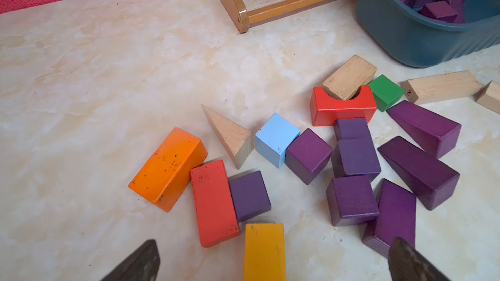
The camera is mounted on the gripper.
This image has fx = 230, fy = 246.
Input: Reading the image from its right edge, does the purple cube @ [395, 223] come later than the yellow block @ [264, 278]?
Output: No.
Input: When the gripper slides sideways to push the purple cube @ [395, 223], which side of the gripper trails, left or right, from the camera's view?
Output: Left.
Input: If a spotlight sweeping sideways lit the yellow block @ [264, 278] first and then the long purple brick @ [429, 177], which way was it moving, right or left?
Output: Right.
Input: Which of the long purple brick @ [429, 177] or the yellow block @ [264, 278] would a wiper moving upward from the image's bottom border reach sooner?
Output: The yellow block.
Input: If the screen darkens row by row starting at the bottom, which of the long purple brick @ [429, 177] or the yellow block @ [264, 278] goes dark first?
Output: The yellow block.
